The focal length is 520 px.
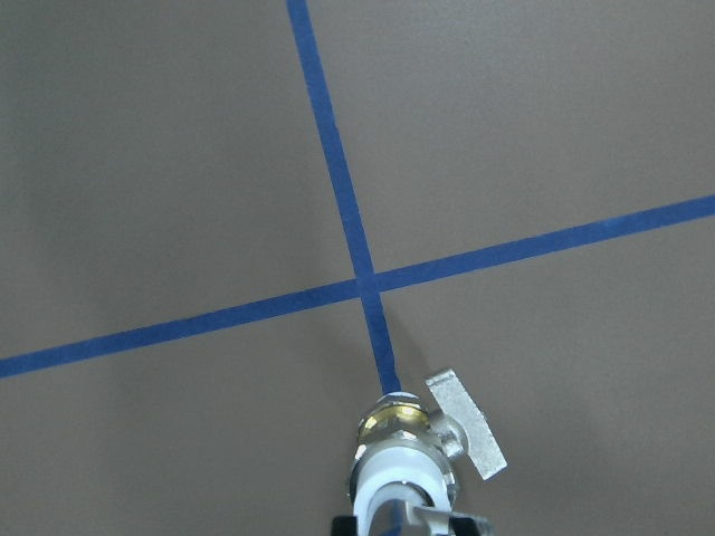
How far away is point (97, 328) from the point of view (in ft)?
0.906

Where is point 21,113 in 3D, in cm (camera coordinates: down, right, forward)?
(-8.2, -18.0, 27.5)

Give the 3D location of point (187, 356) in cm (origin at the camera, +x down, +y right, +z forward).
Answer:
(4.8, -9.1, 27.4)

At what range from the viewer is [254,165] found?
0.880 ft

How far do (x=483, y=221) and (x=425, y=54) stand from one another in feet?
0.295

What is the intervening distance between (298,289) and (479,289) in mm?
93

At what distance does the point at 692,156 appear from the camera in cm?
25.5

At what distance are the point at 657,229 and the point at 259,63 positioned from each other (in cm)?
21.8

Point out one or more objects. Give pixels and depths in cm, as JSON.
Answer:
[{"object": "PPR valve", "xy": [404, 452], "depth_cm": 19.3}]

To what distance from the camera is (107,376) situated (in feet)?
0.908

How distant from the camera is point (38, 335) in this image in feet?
0.913

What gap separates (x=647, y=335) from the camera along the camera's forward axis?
25.9 centimetres

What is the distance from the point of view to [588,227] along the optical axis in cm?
25.9

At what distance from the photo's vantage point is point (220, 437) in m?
0.274

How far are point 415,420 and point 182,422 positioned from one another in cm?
13.1
